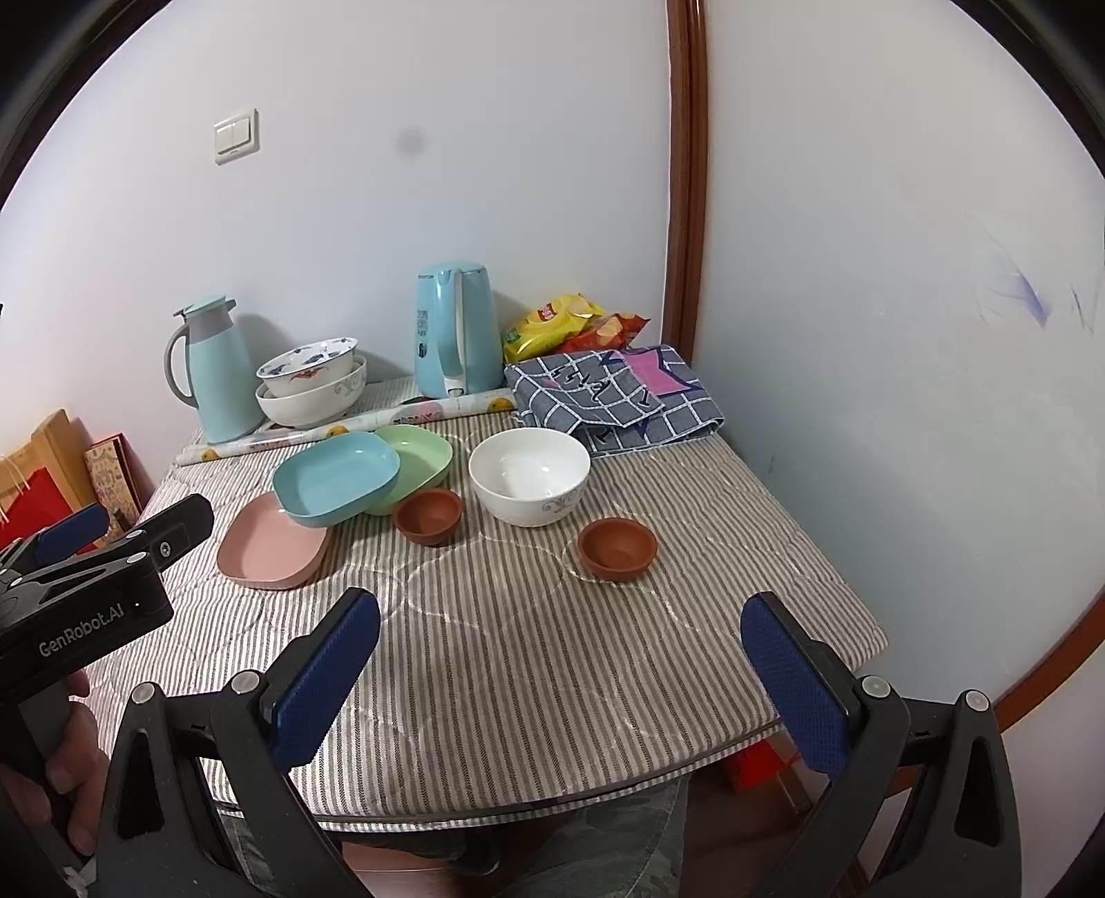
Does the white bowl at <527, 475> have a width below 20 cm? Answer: Yep.
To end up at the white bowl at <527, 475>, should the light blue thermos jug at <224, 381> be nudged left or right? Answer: Right.
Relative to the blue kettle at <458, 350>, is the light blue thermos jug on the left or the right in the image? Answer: Left.
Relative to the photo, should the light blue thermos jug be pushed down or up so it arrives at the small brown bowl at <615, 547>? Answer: Down.
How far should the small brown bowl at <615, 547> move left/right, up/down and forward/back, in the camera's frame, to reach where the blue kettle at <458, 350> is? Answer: Left 20.0 cm / up 24.6 cm / forward 18.0 cm.
